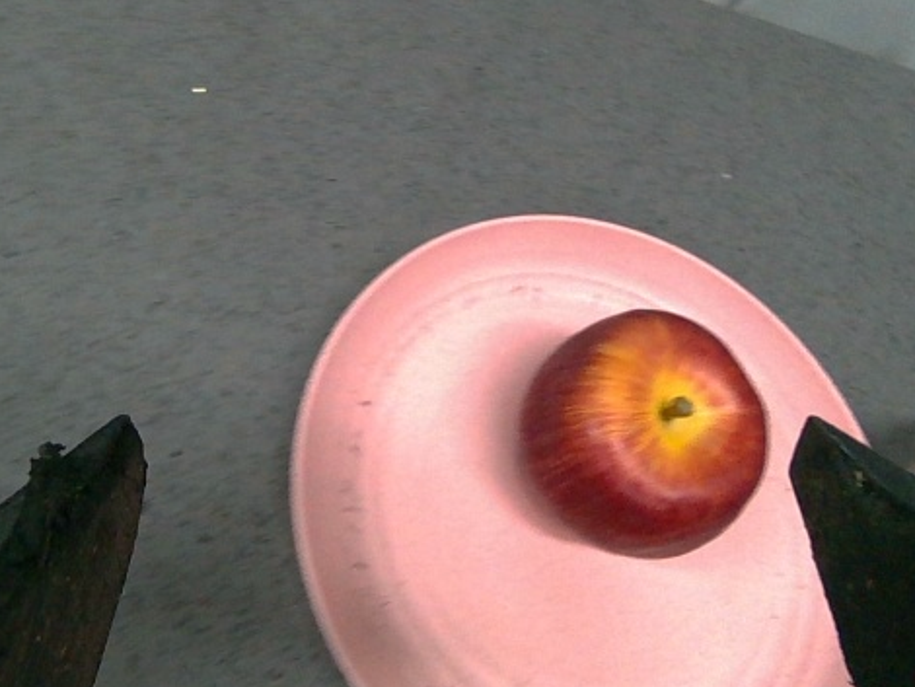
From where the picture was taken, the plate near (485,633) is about two hundred sixty-four millimetres away.
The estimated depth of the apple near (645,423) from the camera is two hundred thirty-six millimetres.
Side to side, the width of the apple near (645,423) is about seventy-six millimetres.
